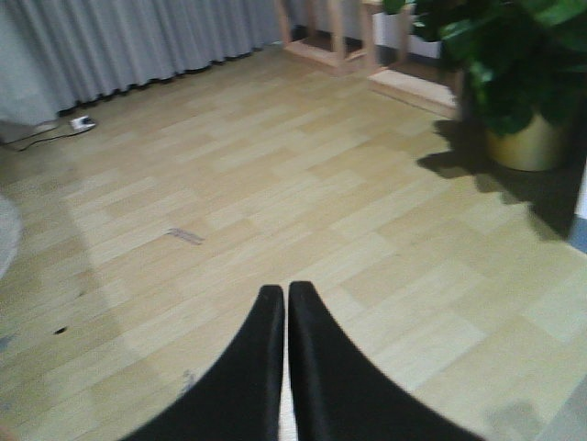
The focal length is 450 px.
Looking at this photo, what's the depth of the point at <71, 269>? 1.60 meters.
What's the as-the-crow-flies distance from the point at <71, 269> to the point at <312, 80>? 1.76 meters.
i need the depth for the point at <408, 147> 1.95 meters.
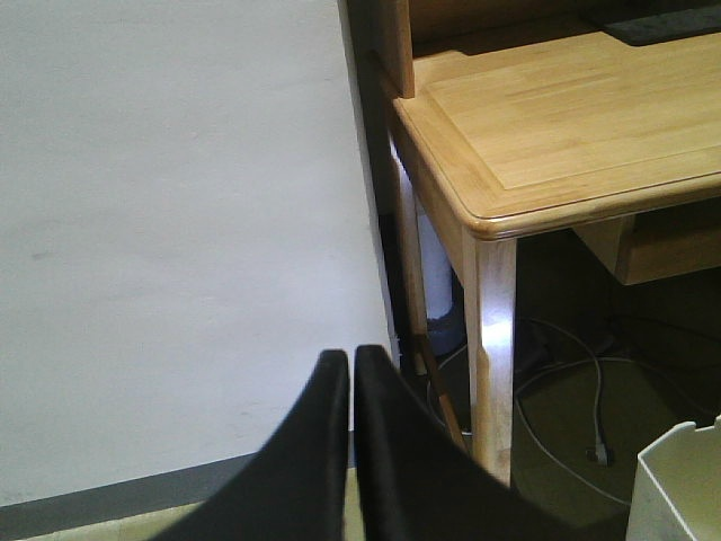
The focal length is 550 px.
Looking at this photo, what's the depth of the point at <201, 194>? 0.75 meters.
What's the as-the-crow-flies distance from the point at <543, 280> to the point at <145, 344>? 1.08 meters.
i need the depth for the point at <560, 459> 1.12 meters.
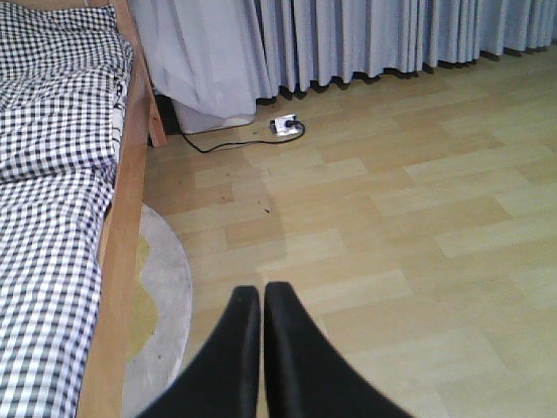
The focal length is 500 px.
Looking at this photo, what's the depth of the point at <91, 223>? 0.94 meters.
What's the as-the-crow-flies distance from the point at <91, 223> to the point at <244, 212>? 0.75 meters.
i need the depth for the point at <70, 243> 0.86 meters.
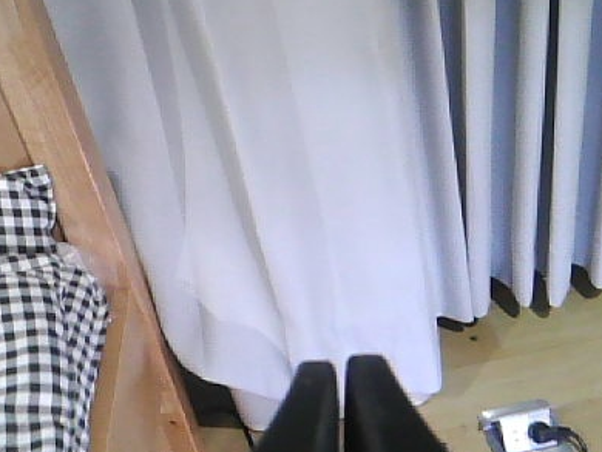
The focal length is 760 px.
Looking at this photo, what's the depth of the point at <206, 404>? 1.31 meters.
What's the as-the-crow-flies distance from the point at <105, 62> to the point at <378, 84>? 0.35 meters.
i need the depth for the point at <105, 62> 0.98 meters.
